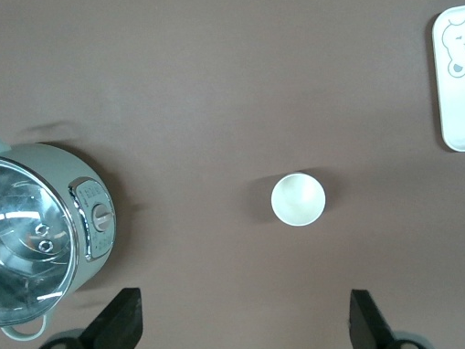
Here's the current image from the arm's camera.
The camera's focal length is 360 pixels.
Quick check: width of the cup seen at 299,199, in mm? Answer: 78 mm
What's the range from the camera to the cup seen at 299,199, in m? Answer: 0.521 m
